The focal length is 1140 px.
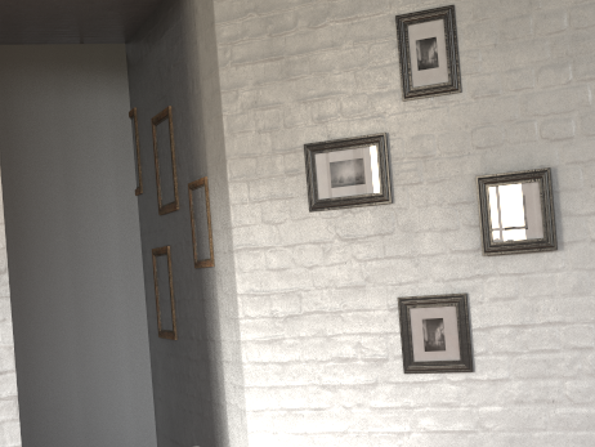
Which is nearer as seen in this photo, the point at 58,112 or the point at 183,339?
the point at 183,339

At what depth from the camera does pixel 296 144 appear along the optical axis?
209 inches

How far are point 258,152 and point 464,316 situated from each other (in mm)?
1279

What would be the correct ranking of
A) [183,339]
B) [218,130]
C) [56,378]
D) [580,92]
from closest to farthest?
[580,92]
[218,130]
[183,339]
[56,378]

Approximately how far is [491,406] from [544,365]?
30cm

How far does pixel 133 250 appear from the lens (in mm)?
7682

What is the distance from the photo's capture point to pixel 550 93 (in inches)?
186

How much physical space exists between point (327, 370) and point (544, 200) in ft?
4.25

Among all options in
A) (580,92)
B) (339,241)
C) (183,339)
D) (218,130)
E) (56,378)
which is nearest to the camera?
(580,92)

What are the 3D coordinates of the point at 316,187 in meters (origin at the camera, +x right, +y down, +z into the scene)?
(0.09, -0.17, 5.26)

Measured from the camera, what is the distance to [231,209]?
18.0 ft

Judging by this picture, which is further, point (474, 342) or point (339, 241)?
point (339, 241)

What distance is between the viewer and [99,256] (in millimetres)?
7608

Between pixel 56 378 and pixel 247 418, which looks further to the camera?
pixel 56 378

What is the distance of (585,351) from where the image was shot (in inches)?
183

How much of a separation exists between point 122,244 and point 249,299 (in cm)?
241

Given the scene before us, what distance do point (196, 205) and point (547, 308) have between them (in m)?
2.22

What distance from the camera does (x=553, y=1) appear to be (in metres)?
4.71

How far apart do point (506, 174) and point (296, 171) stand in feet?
3.40

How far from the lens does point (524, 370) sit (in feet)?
15.7

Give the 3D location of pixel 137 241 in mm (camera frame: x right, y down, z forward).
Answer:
(-1075, 122, 7694)

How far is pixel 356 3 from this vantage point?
5157mm

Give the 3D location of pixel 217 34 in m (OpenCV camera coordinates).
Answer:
(-0.39, -0.91, 5.53)
